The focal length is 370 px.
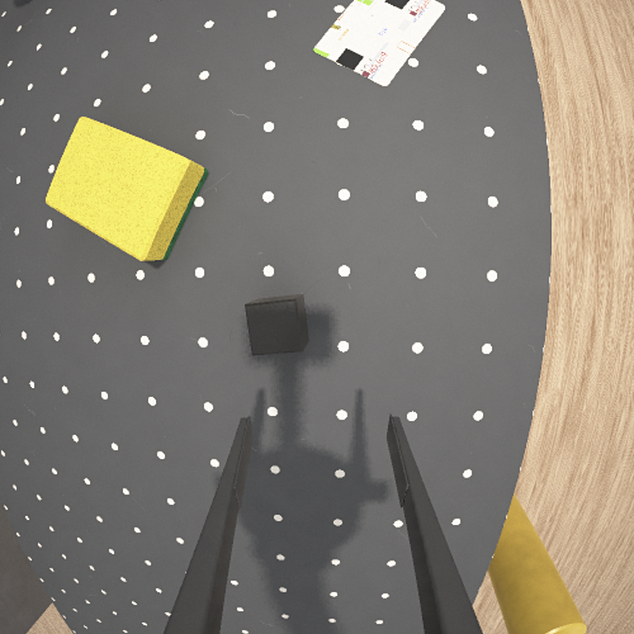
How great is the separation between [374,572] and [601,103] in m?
1.412

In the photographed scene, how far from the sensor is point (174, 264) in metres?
0.227

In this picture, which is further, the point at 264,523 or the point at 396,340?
the point at 264,523

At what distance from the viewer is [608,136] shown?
0.844 meters

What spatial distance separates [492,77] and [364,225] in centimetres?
13.5

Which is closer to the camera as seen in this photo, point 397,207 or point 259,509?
point 397,207

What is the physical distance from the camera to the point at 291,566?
25.9 centimetres

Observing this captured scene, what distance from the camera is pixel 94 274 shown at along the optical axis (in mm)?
235

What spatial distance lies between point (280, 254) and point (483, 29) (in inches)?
8.32

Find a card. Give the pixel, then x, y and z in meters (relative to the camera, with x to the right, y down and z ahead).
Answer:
(379, 29), at (0.042, -0.187, 0.188)

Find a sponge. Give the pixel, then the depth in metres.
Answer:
[126,189], 0.190 metres

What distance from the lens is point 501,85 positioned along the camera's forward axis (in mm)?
186

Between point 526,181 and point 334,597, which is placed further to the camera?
point 334,597

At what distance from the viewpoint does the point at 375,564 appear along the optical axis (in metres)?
0.250

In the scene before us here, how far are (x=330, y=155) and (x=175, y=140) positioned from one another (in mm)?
104

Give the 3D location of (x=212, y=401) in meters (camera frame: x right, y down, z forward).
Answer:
(-0.071, 0.057, 0.240)

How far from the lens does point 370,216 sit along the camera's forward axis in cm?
21.0

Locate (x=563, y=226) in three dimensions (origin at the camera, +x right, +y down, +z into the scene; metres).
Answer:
(0.740, -0.278, 0.918)

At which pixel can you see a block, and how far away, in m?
(277,325), 0.197 m

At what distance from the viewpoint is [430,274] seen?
0.695 ft
